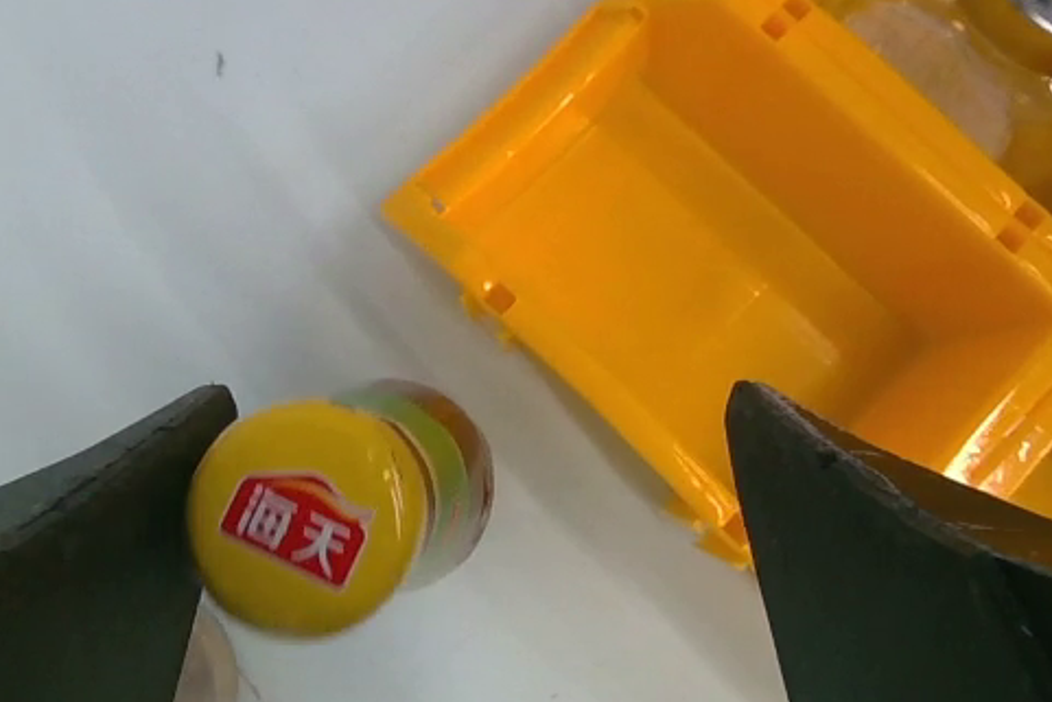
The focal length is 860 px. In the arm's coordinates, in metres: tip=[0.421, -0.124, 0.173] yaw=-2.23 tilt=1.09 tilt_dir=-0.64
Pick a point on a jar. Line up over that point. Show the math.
Jar: pixel (337, 501)
Going straight down, the gripper lands at: (497, 431)
Error right in the image ~ -0.018 m
Error up in the image ~ -0.018 m
Image right, in the arm's axes = (cos(yaw), sin(yaw)) = (cos(-2.23), sin(-2.23)) = (-0.612, -0.790)
Image up, in the arm's axes = (-sin(yaw), cos(yaw)) = (0.790, -0.612)
Move = error right * image right + error up * image up = -0.018 * (-0.612, -0.790) + (-0.018) * (0.790, -0.612) = (-0.003, 0.025) m
New position = tip + move = (0.421, -0.124) + (-0.003, 0.025) = (0.418, -0.099) m
Distance to move = sqrt((-0.003)**2 + 0.025**2) = 0.025 m
Lined up already (within 0.02 m)? 0.025 >= 0.02, so no
